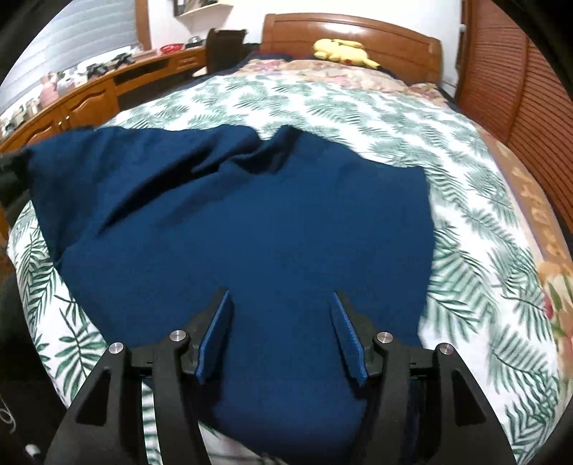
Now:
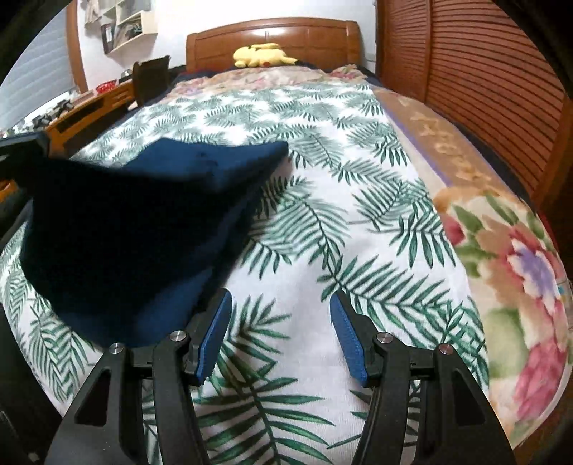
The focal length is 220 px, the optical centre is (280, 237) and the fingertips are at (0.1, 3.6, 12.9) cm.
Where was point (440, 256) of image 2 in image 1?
[543, 330]
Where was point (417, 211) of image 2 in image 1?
[529, 283]
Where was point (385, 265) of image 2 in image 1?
[515, 334]
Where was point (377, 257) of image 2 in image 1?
[509, 325]
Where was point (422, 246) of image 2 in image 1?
[533, 320]
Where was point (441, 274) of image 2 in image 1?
[545, 348]
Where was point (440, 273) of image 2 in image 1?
[544, 346]
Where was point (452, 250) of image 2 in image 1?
[549, 327]
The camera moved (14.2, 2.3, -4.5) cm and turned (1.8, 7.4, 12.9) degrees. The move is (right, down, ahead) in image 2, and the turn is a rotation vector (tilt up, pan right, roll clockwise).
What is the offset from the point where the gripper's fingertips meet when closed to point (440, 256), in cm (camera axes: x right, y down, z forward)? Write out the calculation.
In image 1: (543, 330)
Lens distortion: too large to triangulate
Depth by eye ~ 15.9 cm
Right of the camera ~ 14.3 cm
Down from the camera ~ 1.7 cm
From the fingertips = (right, down, depth) - fingertips = (14.3, 1.7, 15.9) - (0.1, 3.6, 12.9) = (14.2, -1.9, 3.0) cm
Is that point where the fingertips would close? no
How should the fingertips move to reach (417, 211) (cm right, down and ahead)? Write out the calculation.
In image 1: (529, 283)
Lens distortion: too large to triangulate
Depth by eye ~ 21.3 cm
Right of the camera ~ 15.3 cm
Down from the camera ~ -2.9 cm
From the fingertips = (right, down, depth) - fingertips = (15.3, -2.9, 21.3) - (0.1, 3.6, 12.9) = (15.2, -6.5, 8.4) cm
Is that point where the fingertips would close? no
